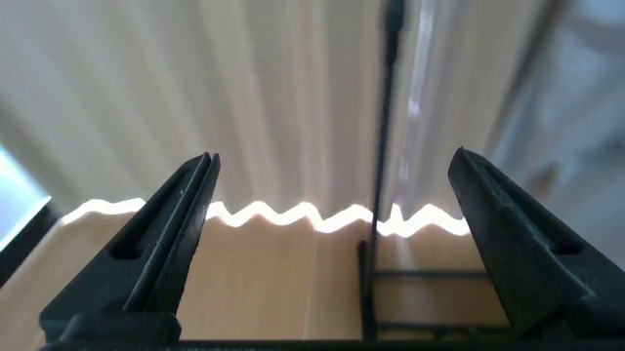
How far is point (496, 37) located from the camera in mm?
602

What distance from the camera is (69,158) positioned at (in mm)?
1032

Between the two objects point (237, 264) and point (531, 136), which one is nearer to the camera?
point (531, 136)

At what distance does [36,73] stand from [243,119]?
1.815 ft

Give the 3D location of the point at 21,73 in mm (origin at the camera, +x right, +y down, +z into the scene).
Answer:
(-757, -269, 821)

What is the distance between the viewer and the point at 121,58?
0.75 metres

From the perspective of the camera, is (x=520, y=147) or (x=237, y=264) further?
(x=237, y=264)

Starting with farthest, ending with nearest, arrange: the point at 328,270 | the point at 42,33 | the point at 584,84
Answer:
the point at 328,270 → the point at 42,33 → the point at 584,84

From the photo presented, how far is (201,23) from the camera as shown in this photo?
26.25 inches

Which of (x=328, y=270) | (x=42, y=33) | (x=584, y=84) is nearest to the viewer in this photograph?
(x=584, y=84)

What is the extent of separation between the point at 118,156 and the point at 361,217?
81.5cm

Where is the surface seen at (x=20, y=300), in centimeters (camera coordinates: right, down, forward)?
(-98.0, 42.6, 105.5)

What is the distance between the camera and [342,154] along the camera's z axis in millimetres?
884

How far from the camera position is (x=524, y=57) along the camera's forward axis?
2.019 ft

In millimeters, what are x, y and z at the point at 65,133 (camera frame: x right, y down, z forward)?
(-744, -130, 953)

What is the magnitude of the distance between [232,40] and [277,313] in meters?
0.75

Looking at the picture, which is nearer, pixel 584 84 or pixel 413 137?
pixel 584 84

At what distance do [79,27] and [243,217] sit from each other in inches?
28.45

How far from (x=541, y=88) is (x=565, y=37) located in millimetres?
98

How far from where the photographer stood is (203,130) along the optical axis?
882 mm

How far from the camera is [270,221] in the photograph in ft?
3.74

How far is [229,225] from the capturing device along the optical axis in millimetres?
1160

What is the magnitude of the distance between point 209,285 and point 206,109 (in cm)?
56.5
